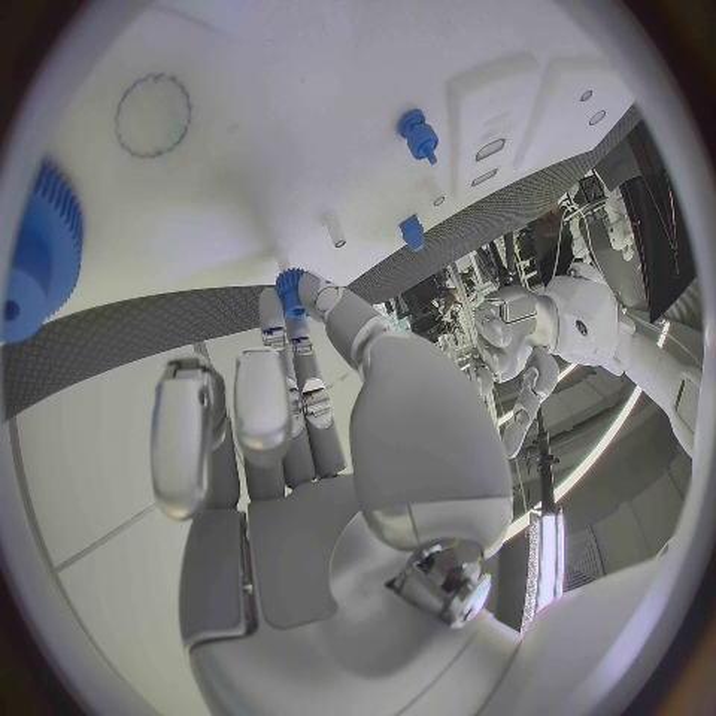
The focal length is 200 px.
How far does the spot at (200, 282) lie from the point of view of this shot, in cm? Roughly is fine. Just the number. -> 11
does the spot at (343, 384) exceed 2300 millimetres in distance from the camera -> no
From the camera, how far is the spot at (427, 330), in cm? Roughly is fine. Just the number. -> 181
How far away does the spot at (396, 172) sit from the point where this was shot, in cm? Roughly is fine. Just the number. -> 10
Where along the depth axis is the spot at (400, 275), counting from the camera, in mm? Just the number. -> 408
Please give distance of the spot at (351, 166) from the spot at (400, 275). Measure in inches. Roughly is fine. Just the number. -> 14
